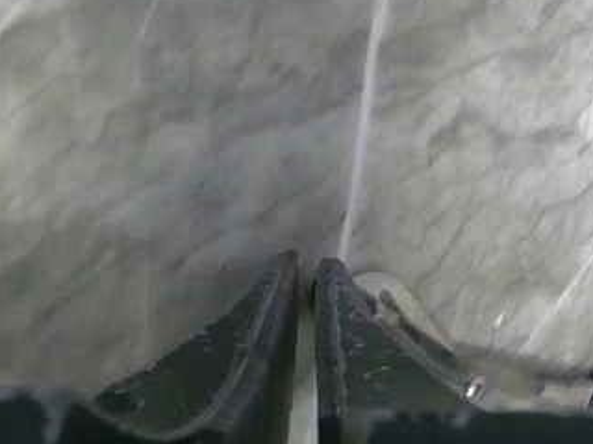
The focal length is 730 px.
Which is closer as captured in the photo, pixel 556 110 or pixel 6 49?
pixel 6 49

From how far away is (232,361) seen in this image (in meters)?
0.10

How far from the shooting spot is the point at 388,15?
15.0 centimetres

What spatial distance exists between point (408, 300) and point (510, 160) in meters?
0.04

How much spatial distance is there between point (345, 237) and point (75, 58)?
0.220 ft

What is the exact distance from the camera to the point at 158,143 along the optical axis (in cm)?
13.7

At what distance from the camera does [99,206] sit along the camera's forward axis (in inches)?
5.35

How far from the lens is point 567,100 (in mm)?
176

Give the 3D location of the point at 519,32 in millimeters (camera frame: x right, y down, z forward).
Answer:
(52, -45, 165)

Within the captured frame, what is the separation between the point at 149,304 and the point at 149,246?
1.2cm

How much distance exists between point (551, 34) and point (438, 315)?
0.240ft

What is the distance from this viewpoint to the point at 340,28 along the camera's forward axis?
0.481ft

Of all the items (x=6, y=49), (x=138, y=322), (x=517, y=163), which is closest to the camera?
(x=6, y=49)

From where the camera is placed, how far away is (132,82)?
0.13 metres

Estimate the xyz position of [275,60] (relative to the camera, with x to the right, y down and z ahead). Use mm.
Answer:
(-4, -32, 143)

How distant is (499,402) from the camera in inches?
7.40

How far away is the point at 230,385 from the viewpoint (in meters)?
0.09

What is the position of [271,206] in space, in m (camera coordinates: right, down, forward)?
(-0.005, -0.003, 0.150)

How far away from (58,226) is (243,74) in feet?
0.15

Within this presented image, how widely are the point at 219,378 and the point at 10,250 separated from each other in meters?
0.06

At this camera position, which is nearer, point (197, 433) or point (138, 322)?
point (197, 433)

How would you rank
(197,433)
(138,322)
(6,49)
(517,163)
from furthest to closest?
(517,163)
(138,322)
(6,49)
(197,433)

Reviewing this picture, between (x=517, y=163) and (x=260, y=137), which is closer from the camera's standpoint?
(x=260, y=137)
